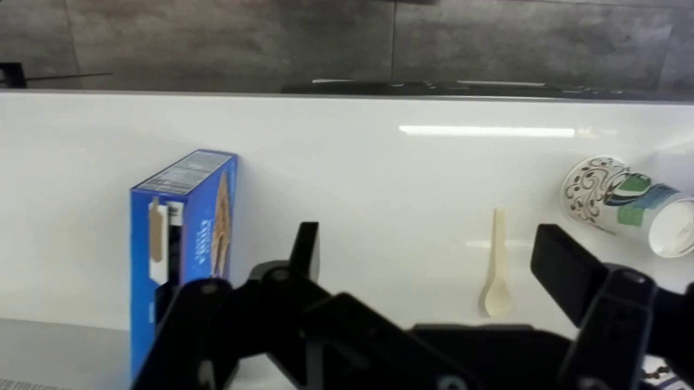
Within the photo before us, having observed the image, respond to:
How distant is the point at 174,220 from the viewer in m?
0.28

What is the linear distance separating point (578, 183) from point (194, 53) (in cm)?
103.6

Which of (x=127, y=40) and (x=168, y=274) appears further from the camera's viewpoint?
(x=127, y=40)

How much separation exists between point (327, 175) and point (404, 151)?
87mm

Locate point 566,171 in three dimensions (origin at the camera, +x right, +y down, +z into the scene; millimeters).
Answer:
(249, -29, 455)

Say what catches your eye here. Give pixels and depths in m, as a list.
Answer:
- counter [347,141]: 0.419 m
- box [209,216]: 0.335 m

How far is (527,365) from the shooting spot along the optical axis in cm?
8.4

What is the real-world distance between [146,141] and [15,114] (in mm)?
118

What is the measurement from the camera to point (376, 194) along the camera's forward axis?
0.44 metres

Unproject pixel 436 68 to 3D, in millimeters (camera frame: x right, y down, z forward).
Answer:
(264, -389, 1207)

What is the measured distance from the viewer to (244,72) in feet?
3.76

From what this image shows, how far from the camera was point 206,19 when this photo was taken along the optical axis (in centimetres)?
109.0

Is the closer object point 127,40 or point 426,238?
point 426,238

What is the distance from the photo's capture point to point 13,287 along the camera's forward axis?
1.428ft

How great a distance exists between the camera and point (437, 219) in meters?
0.46

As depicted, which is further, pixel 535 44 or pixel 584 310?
pixel 535 44

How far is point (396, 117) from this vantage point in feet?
1.36

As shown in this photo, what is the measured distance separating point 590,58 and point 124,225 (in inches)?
54.12
